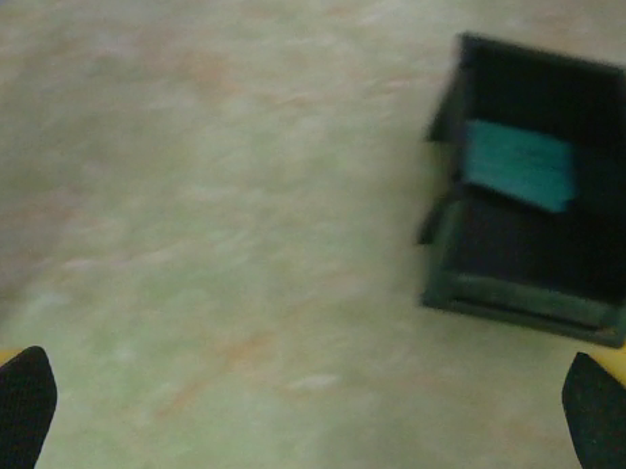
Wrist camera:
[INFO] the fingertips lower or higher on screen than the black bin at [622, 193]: lower
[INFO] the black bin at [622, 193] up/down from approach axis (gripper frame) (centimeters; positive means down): 9.3
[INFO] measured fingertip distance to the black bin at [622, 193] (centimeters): 30.0
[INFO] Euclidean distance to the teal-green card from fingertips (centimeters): 33.3
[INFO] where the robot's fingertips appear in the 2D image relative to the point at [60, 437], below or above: above
